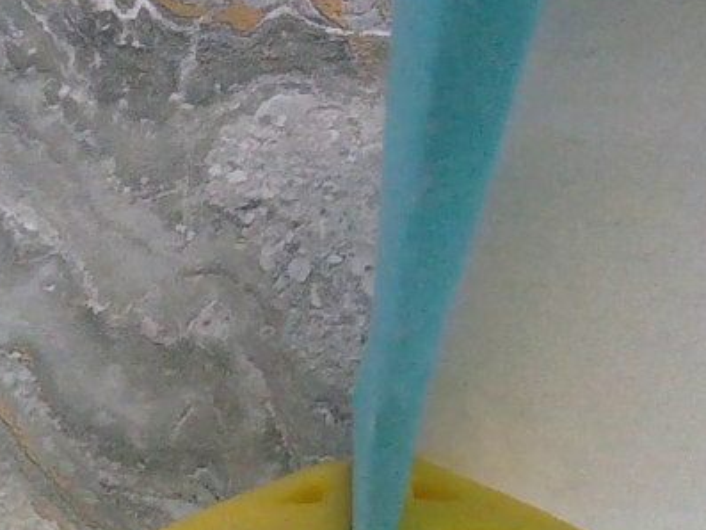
| closest to lens, point <88, 438> or point <223, 521> | Point <223, 521>. |
| point <440, 482> to point <96, 381> straight line | 6.3 cm. |
| closer to viewer point <552, 144> vs point <440, 482> | Point <440, 482>. |
| range to point <141, 116> | 11.6 cm. |
| depth reading for point <96, 381> | 11.6 cm. |
